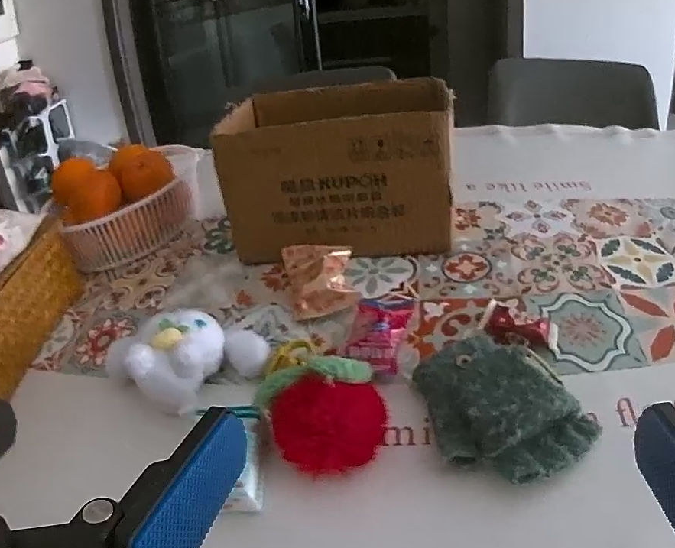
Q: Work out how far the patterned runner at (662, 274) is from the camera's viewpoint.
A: Estimated at 38.2cm.
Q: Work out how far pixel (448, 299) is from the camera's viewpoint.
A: Estimated at 41.2cm.
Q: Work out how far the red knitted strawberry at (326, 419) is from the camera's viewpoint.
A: Estimated at 26.3cm.
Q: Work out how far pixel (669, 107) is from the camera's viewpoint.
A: Estimated at 135.6cm.
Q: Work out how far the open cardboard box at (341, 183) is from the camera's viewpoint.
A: Estimated at 43.6cm.
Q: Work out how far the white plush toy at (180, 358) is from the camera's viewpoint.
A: Estimated at 31.9cm.
